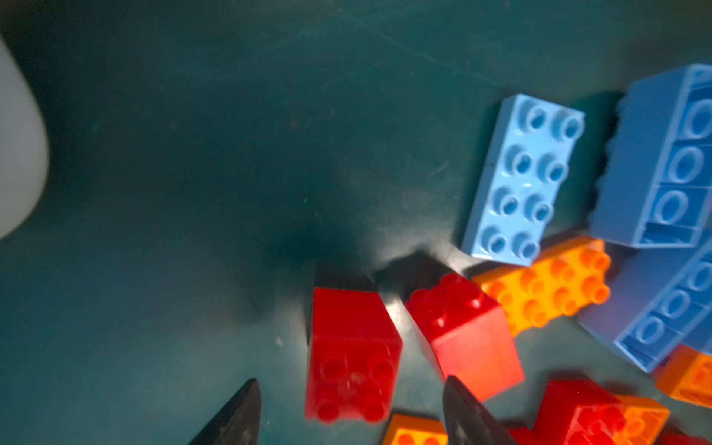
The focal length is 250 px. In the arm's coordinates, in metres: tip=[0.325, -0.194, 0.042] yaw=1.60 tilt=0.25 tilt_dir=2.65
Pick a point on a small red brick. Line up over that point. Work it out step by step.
Small red brick: at (352, 346)
Spot straight below the gripper: (351, 377)
Gap right in the image ≈ -0.001 m
Gap up in the image ≈ 0.017 m
Image right, in the arm's axes = (cos(yaw), sin(yaw)) = (cos(1.60), sin(1.60)) = (-0.029, 1.000)
Image up, in the arm's axes = (-sin(yaw), cos(yaw)) = (-1.000, -0.029)
Move = gap right × image right + gap up × image up = -0.001 × (-0.029, 1.000) + 0.017 × (-1.000, -0.029) = (-0.017, -0.001) m
Goal = tip + move = (0.325, -0.194) + (-0.017, -0.001) = (0.308, -0.195) m
Distance to move = √((-0.017)² + (-0.001)²) = 0.017 m
Lined up already (within 0.02 m)? 0.017 < 0.02, so yes
